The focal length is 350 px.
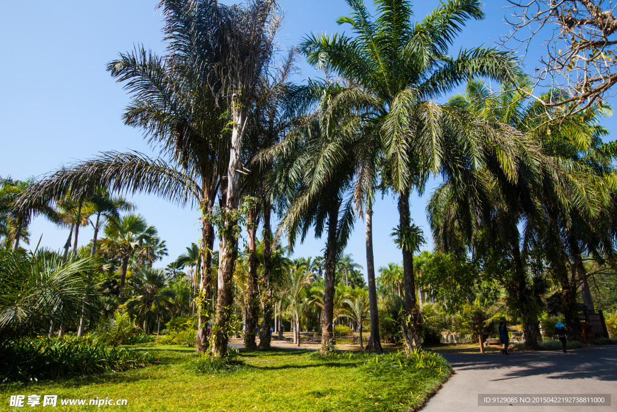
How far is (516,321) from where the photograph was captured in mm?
25781

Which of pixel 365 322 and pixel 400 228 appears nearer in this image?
pixel 400 228

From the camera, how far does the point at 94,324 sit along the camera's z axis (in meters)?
10.3

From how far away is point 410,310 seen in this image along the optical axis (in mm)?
10375

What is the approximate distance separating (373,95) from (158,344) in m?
17.0

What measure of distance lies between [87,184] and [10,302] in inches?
174

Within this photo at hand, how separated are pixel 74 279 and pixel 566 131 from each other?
1872 cm

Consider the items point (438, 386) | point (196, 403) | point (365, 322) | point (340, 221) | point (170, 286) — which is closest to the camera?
point (196, 403)

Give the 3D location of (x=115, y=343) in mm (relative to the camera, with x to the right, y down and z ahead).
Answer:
(-7269, 5171, 13039)

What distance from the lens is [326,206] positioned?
13.0 meters

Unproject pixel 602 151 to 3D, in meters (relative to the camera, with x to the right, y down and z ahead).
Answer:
(13.91, -2.57, 16.41)

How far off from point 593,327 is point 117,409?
2262cm

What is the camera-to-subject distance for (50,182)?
1006cm

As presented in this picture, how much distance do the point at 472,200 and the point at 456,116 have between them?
9.17 ft

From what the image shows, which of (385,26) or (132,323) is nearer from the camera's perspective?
(385,26)

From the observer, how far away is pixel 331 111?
1029 cm

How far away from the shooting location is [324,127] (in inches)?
421

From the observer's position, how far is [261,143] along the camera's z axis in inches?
602

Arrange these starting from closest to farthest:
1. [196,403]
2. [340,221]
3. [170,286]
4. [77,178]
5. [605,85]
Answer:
1. [605,85]
2. [196,403]
3. [77,178]
4. [340,221]
5. [170,286]

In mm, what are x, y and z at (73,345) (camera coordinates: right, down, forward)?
(-6135, 3629, 9031)

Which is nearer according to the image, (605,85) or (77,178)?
(605,85)

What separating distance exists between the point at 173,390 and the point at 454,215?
47.6ft

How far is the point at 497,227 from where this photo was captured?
16.2 meters
